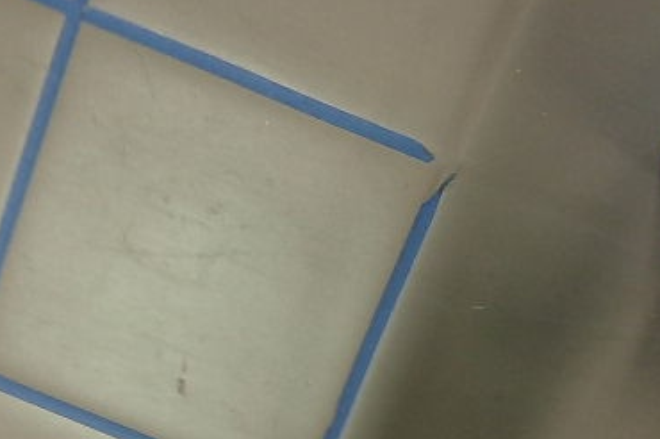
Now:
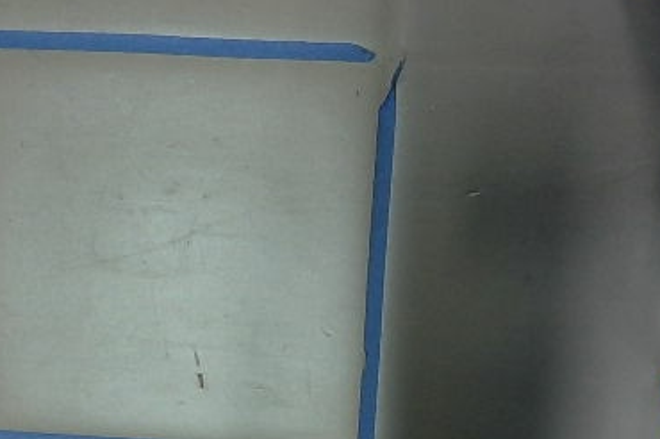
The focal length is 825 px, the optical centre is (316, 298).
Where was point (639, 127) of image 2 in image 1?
[639, 300]
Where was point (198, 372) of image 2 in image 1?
[181, 377]
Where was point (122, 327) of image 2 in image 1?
[126, 315]
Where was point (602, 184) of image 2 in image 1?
[590, 337]
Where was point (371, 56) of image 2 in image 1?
[430, 158]
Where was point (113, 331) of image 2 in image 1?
[117, 315]
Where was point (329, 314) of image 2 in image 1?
[315, 367]
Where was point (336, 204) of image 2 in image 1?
[355, 273]
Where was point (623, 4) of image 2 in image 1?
out of view
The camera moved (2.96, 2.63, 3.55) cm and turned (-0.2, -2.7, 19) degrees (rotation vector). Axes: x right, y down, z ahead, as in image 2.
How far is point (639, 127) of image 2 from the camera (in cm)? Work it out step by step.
Match in image 1: (639, 300)
Lens distortion: small
Without the rotation = (639, 300) rotated by (0.2, 2.7, -19) degrees = (666, 183)
Parallax in y = 183 - 127 = 56 px
Pixels from centre = 183 - 298 = -115 px
Depth = (focal length × move down - pixels from centre × move ahead) / parallax = (825 × 2.63 - (-115) × 3.55) / 56 = (2169.75 - (-408.25)) / 56 = 2578 / 56 = 46.0 cm
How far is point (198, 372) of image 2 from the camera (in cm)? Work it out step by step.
Match in image 1: (181, 377)
Lens distortion: small
Without the rotation = (181, 377) rotated by (0.2, 2.7, -19) degrees = (252, 407)
Parallax in x = 252 - 198 = 54 px
Pixels from centre = 252 - 316 = -64 px
Depth = (focal length × move right - pixels from centre × move ahead) / parallax = (825 × 2.96 - (-64) × 3.55) / 54 = (2442 - (-227.2)) / 54 = 2669.2 / 54 = 49.4 cm
